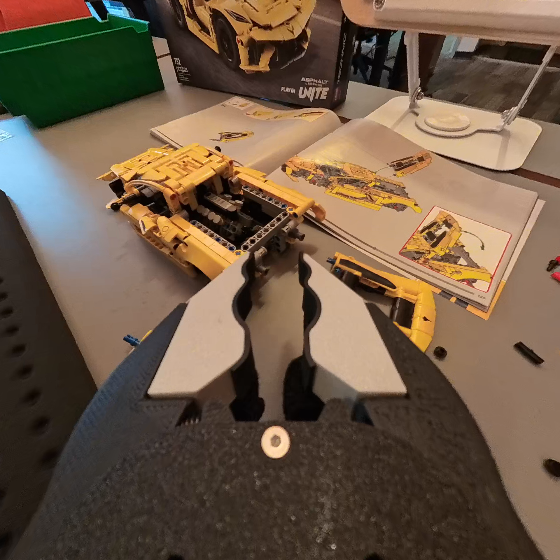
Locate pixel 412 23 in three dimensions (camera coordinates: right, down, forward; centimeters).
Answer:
(14.3, -27.7, 25.4)

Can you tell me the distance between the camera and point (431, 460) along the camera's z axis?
0.164ft

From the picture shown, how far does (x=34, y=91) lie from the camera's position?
40.6cm

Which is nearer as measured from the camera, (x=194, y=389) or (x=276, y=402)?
(x=194, y=389)

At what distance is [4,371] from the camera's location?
0.519ft

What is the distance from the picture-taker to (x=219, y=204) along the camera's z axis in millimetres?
212

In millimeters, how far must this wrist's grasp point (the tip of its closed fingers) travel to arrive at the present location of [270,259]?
81

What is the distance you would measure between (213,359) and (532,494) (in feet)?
0.622

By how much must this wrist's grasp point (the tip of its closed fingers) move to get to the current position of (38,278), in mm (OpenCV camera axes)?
(-225, 14, 68)

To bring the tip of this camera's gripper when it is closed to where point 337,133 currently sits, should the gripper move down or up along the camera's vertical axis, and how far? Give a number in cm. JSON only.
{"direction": "up", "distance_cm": 18.7}

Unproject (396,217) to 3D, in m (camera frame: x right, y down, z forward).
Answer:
(0.126, -0.068, 0.254)

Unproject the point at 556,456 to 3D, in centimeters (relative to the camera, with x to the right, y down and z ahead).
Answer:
(15.9, 10.1, 13.5)

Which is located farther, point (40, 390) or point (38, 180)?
point (38, 180)

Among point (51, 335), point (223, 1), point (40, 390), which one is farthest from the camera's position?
point (223, 1)

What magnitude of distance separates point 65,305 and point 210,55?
1.727ft

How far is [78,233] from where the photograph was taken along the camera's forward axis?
268 mm

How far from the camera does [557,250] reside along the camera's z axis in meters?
0.219

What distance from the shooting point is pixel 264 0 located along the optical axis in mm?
359

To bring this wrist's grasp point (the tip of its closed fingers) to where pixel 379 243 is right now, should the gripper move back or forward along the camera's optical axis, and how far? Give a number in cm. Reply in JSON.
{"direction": "forward", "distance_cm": 8.3}

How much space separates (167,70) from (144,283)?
692mm

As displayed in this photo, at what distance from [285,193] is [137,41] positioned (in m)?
0.529

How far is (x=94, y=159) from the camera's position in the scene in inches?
14.35

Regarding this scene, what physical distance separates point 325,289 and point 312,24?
0.457 metres

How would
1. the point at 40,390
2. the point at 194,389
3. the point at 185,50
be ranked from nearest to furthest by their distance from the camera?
the point at 194,389 < the point at 40,390 < the point at 185,50

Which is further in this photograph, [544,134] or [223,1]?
[223,1]

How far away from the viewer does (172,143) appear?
371mm

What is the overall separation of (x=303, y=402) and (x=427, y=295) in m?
0.130
